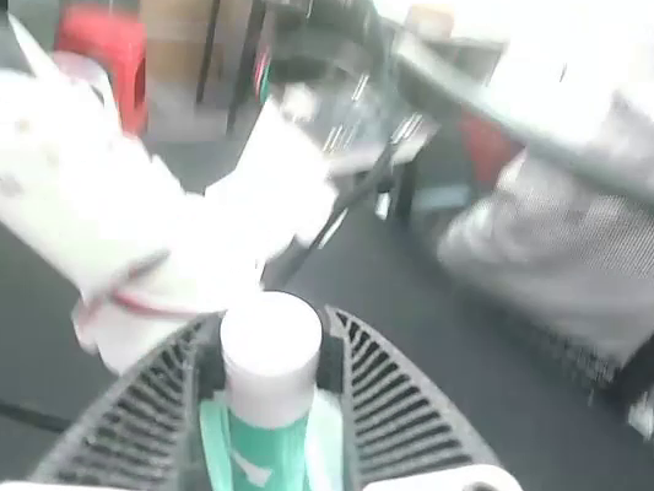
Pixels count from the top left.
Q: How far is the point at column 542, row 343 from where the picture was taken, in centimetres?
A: ~50.3 cm.
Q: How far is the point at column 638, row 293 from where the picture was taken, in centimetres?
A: ~49.7 cm.
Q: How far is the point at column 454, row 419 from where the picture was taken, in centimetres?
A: ~9.2 cm.
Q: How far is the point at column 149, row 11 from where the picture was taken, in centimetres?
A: ~204.6 cm.
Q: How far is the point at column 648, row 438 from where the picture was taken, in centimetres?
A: ~45.1 cm.
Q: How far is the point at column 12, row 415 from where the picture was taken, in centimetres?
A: ~31.5 cm.
